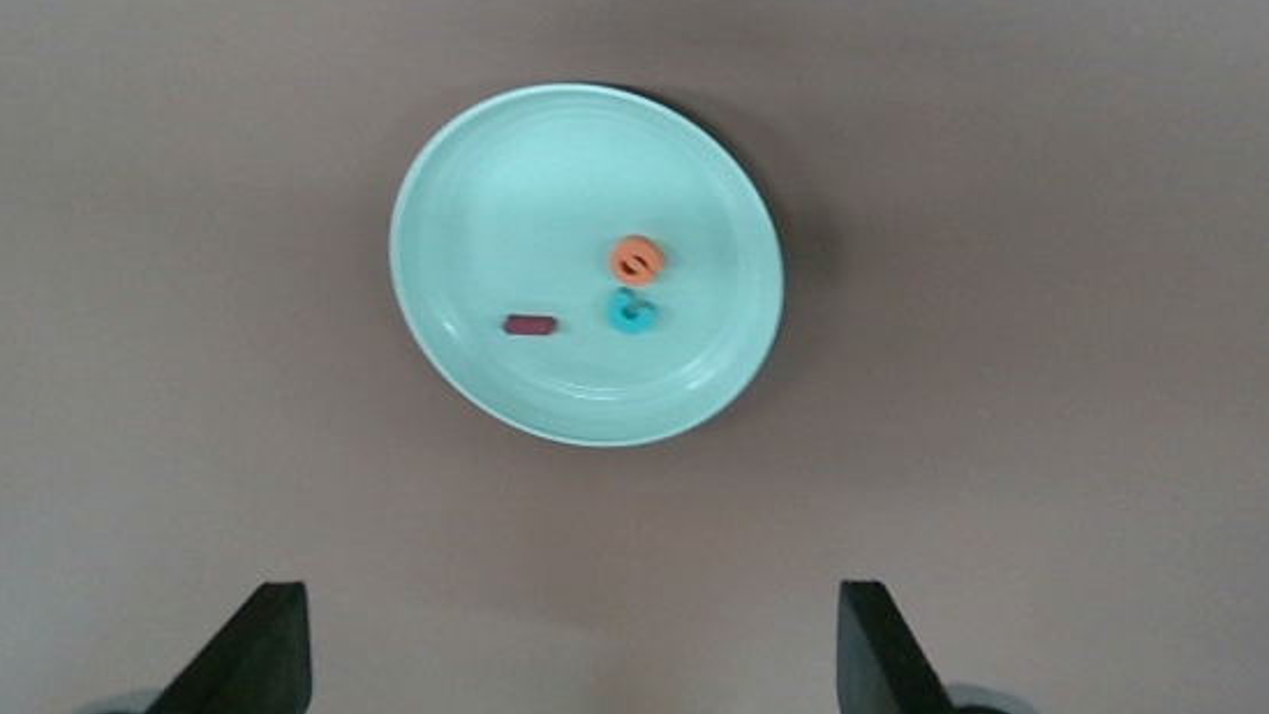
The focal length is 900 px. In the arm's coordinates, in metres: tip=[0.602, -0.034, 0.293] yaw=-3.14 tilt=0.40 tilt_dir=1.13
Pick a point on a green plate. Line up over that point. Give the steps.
Green plate: pixel (516, 204)
Going straight down, the gripper lands at: (715, 140)
Offset right in the picture: about -0.101 m
Offset up in the picture: about -0.043 m
Picture right, in the arm's axes = (cos(yaw), sin(yaw)) = (cos(-3.14), sin(-3.14)) = (-1.000, -0.002)
Picture up, in the arm's axes = (-sin(yaw), cos(yaw)) = (0.002, -1.000)
Move = offset right * picture right + offset up * picture up = -0.101 * (-1.000, -0.002) + (-0.043) * (0.002, -1.000) = (0.101, 0.043) m
Target = tip + move = (0.602, -0.034) + (0.101, 0.043) = (0.703, 0.009) m
Distance to move = sqrt(0.101^2 + 0.043^2) = 0.110 m
Lined up before the move (within 0.02 m)? 0.110 >= 0.02, so no
